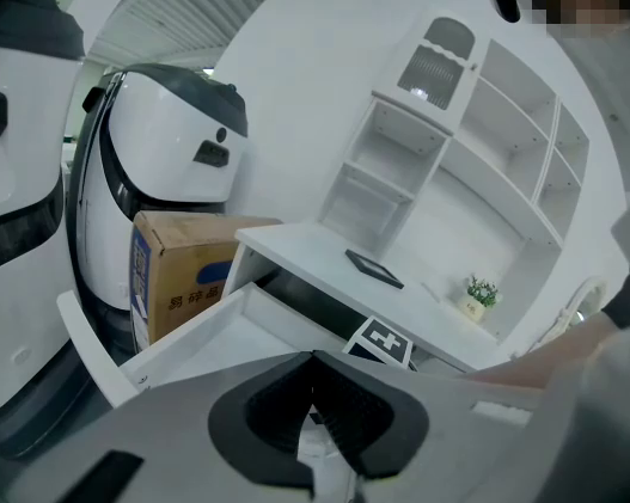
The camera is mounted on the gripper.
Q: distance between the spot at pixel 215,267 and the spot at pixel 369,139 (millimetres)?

approx. 809 millimetres

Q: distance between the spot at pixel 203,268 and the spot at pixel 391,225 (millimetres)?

approx. 645 millimetres

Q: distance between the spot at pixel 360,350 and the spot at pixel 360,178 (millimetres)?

approx. 657 millimetres

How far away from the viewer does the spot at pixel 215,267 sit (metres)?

approx. 0.418 metres

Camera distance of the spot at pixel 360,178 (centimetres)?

approx. 67.6 centimetres

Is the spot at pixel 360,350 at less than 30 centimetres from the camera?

yes

